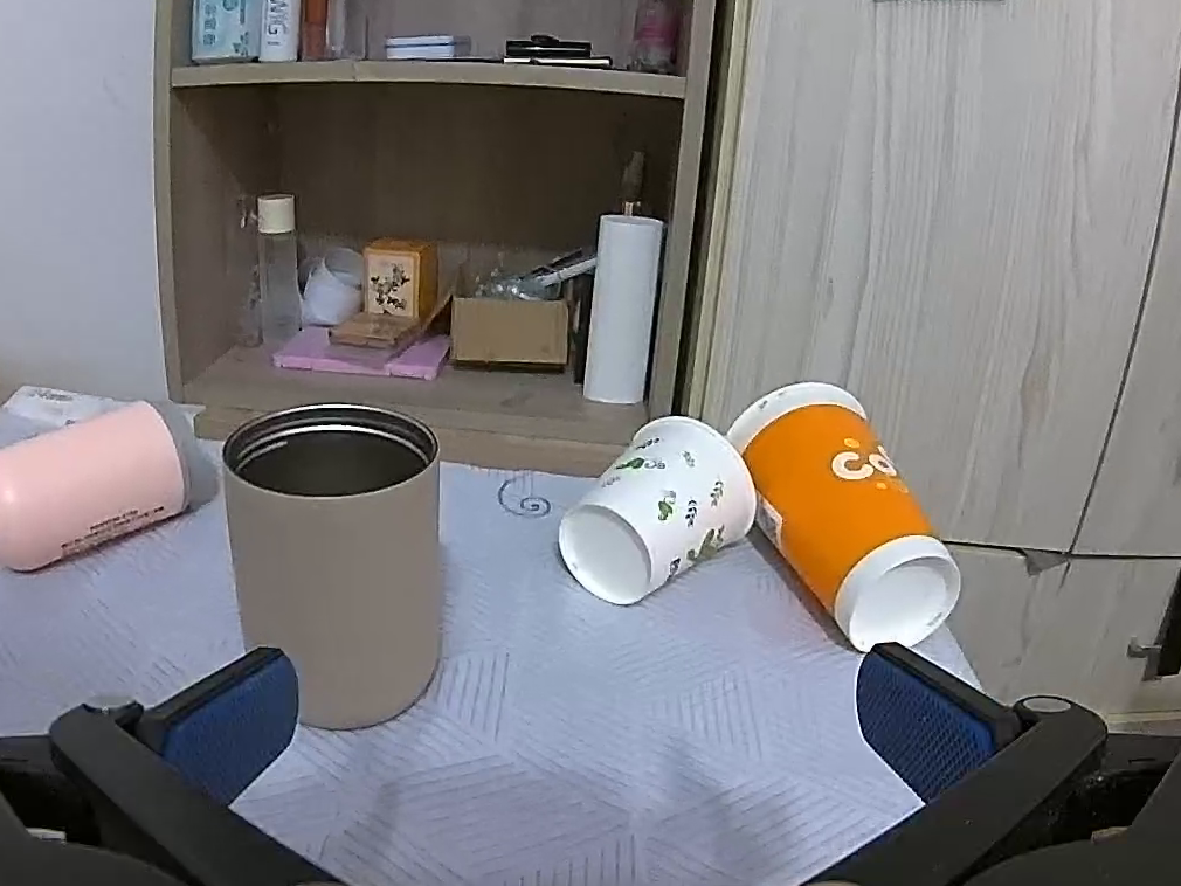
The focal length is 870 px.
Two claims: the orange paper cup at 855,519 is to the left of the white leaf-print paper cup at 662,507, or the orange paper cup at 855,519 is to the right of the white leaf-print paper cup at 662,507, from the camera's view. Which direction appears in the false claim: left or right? Left.
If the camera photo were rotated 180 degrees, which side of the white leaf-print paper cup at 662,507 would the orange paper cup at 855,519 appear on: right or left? Left.
